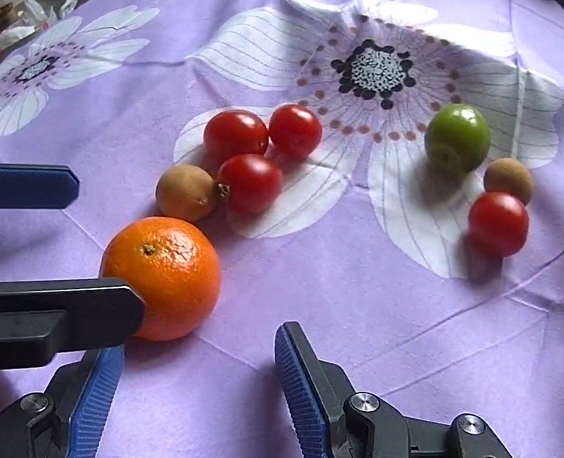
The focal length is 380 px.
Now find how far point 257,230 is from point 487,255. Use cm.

10.4

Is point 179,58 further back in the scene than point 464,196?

Yes.

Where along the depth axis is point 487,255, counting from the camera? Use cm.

14.9

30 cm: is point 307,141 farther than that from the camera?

No.

